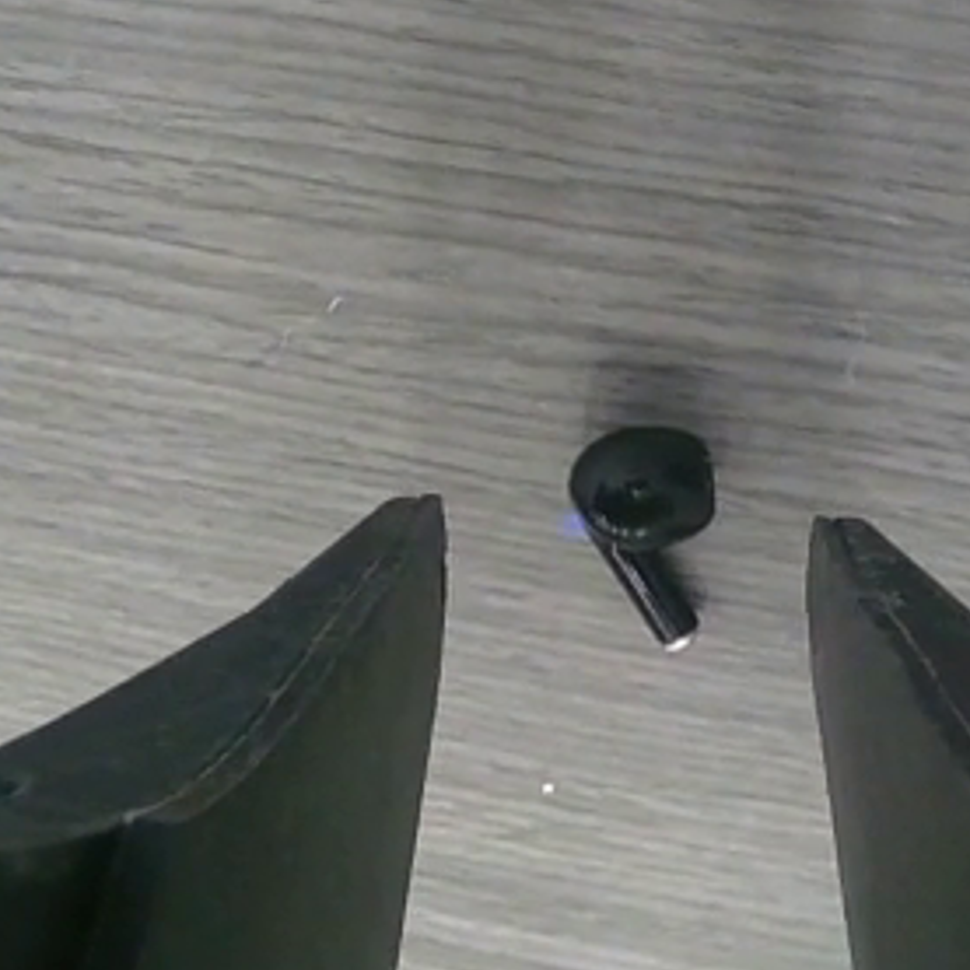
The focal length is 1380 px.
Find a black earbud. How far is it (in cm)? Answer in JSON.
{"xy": [646, 495], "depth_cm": 16.5}
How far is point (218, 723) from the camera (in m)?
0.087
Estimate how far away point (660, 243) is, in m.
0.165
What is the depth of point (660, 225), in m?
0.165
